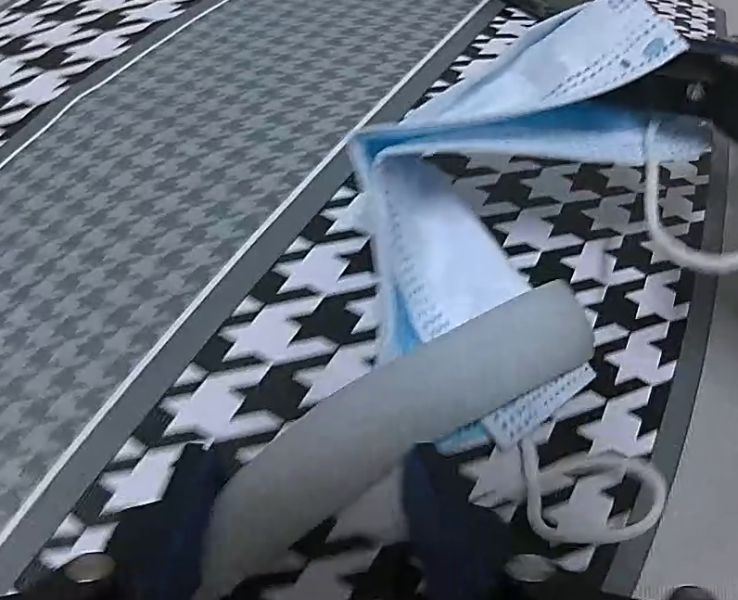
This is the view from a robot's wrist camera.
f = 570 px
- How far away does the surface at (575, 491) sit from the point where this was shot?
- 12.8 centimeters.
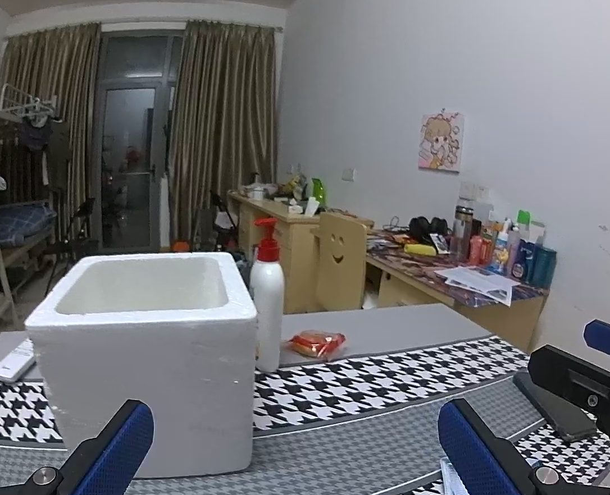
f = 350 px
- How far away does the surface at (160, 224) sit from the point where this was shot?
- 368.9 centimeters.
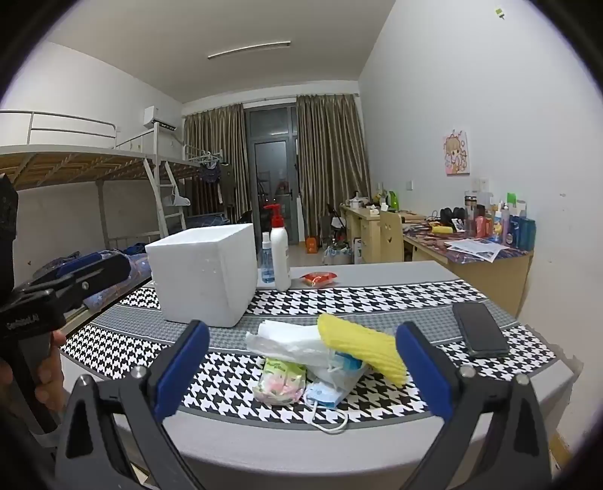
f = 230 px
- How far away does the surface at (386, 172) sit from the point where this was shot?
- 281.2 centimeters.
